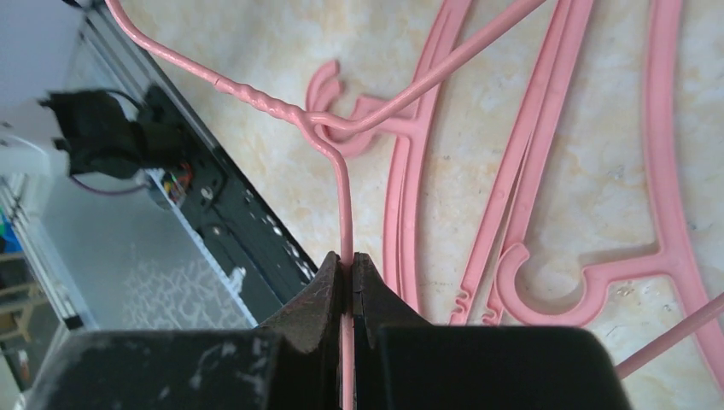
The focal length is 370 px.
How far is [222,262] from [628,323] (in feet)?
1.44

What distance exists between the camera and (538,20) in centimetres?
28.4

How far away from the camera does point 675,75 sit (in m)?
0.25

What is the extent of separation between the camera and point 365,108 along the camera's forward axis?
14.22 inches

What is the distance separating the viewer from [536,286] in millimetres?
305

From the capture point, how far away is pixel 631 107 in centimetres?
26.1

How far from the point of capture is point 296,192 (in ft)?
1.38

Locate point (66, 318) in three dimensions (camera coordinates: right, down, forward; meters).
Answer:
(-0.600, 0.224, 0.739)

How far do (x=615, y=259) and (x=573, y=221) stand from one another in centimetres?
4.0

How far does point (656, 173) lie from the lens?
0.26m

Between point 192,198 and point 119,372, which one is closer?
point 119,372

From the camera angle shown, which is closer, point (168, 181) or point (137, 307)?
point (168, 181)

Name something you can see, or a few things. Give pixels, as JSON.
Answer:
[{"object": "thin pink wire hanger", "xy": [347, 197]}]

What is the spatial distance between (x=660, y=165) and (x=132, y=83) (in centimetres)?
64.6

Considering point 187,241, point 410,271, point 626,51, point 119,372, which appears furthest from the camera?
point 187,241

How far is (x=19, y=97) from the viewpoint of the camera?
614mm

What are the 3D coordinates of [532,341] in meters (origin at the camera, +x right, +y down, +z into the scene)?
(0.016, 0.012, 0.034)

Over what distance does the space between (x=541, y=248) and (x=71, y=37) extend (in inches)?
30.08
